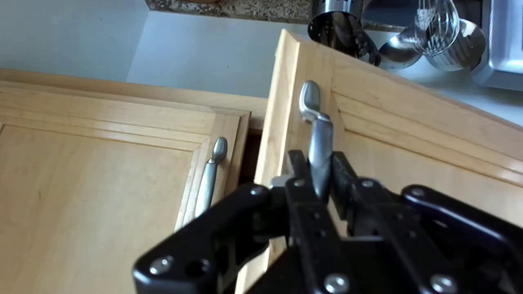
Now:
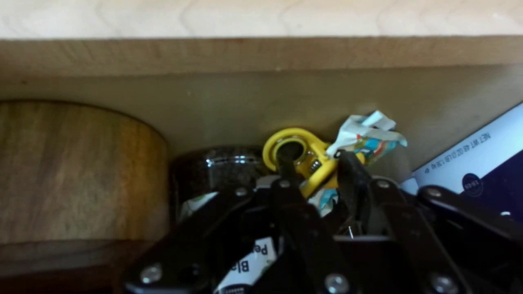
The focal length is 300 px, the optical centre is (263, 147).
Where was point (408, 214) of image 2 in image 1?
on the gripper
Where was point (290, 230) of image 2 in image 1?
on the gripper
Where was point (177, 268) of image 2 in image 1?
on the gripper
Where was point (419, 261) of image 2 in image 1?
on the gripper
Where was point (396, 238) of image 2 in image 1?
on the gripper
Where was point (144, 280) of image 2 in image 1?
on the gripper
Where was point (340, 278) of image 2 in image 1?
on the gripper
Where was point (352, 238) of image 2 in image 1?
on the gripper
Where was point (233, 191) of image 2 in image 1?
on the gripper
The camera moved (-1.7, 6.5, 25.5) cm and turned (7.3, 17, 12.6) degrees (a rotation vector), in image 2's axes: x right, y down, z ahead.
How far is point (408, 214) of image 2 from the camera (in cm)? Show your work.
In image 1: it moves with the camera, so can't triangulate
Depth by eye ≈ 9.9 cm
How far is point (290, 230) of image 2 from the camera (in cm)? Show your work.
In image 1: it moves with the camera, so can't triangulate
Depth by eye ≈ 9.1 cm
